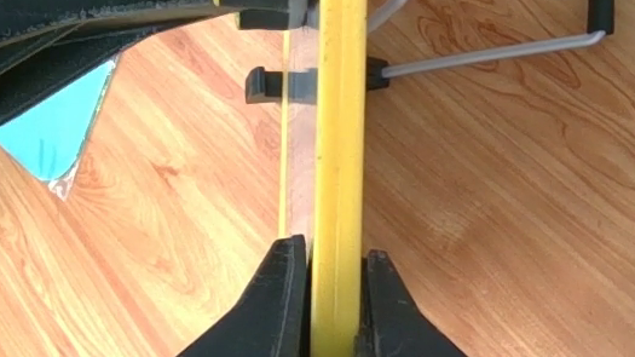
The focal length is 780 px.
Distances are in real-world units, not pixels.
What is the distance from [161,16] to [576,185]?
0.221 metres

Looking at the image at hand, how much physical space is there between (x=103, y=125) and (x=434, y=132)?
0.229 m

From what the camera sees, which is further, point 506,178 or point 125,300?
point 125,300

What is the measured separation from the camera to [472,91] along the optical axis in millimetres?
348

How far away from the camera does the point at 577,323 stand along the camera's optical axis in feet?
1.042

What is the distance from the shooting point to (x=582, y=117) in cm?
31.9

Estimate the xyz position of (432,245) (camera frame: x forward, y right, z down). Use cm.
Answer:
(35.6, 5.3, 3.0)

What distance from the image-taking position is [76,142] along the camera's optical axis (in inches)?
19.67

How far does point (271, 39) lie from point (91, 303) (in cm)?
20.4

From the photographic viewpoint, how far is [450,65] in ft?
1.161

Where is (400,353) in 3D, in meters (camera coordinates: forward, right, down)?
(0.092, 0.010, 0.021)

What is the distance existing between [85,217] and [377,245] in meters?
0.213

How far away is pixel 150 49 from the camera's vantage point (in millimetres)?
467

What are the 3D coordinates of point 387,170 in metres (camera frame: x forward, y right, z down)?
(0.371, 0.034, -0.004)

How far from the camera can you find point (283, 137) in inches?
15.60

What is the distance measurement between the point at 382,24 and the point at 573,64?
0.311 ft

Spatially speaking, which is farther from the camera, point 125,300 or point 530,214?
point 125,300

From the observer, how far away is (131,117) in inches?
18.66

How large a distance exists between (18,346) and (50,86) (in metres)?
0.400

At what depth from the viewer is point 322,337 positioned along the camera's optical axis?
10.6 cm
